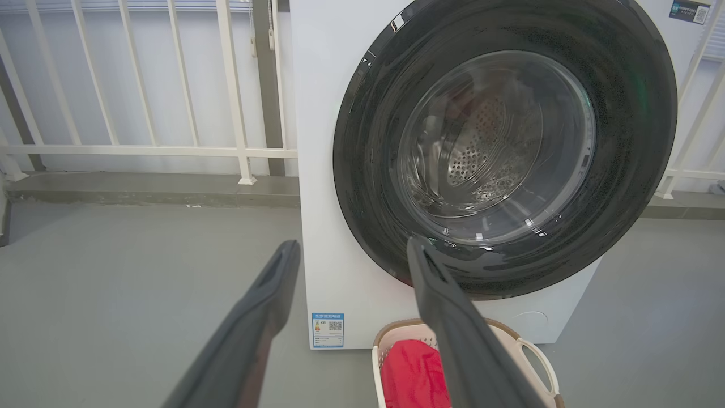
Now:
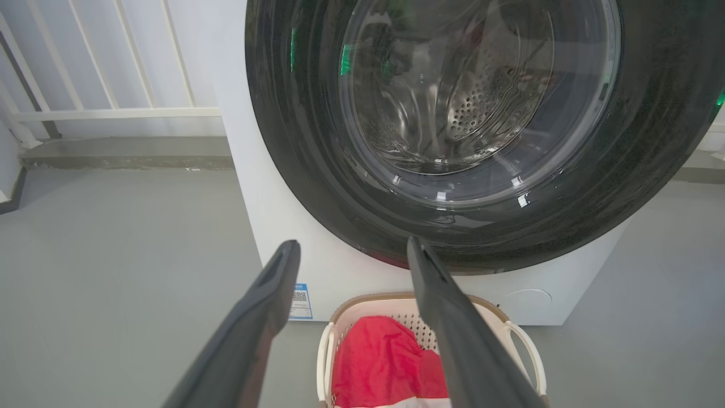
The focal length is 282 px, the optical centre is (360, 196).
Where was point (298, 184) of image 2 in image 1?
[357, 224]
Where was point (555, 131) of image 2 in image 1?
[549, 184]
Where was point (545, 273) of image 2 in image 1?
[541, 297]
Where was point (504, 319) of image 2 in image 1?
[515, 336]
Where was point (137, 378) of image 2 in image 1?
out of view
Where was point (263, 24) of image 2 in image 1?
[354, 104]
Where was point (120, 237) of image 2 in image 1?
[130, 275]
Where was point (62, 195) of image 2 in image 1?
[56, 230]
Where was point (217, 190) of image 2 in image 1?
[224, 228]
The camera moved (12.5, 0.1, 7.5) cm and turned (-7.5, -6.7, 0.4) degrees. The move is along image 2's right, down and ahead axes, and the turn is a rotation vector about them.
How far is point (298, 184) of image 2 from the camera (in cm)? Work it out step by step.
Same point in image 1: (357, 224)
Lens distortion: small
With the camera's turn undone = (357, 224) rotated by (7.5, 6.7, -0.4) degrees = (390, 187)
Parallax in x = 390 - 298 = 92 px
Pixels from centre = 390 - 360 = 30 px
Depth = (focal length * move right - pixels from centre * move ahead) / parallax = (282 * 12.5 - 30 * 7.5) / 92 = (3525 - 225) / 92 = 3300 / 92 = 35.9 cm
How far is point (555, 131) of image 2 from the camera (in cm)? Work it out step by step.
Same point in image 1: (549, 184)
Lens distortion: small
With the camera's turn undone = (549, 184) rotated by (7.5, 6.7, -0.4) degrees = (604, 142)
Parallax in x = 604 - 555 = 49 px
Pixels from centre = 604 - 360 = 244 px
Depth = (focal length * move right - pixels from centre * move ahead) / parallax = (282 * 12.5 - 244 * 7.5) / 49 = (3525 - 1830) / 49 = 1695 / 49 = 34.6 cm
